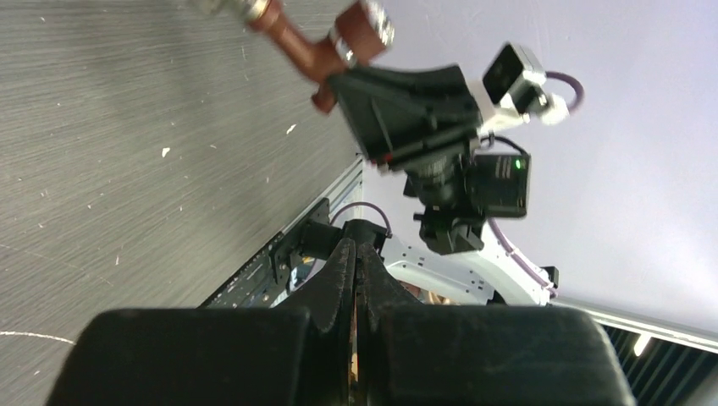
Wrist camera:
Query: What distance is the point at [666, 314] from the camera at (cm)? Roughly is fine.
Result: 79 centimetres
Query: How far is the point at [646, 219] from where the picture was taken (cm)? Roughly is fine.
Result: 72 centimetres
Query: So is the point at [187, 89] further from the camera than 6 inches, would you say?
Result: yes
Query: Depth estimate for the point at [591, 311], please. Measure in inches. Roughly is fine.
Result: 33 inches
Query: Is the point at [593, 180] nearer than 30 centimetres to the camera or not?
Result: no
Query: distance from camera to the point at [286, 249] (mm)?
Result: 595 millimetres
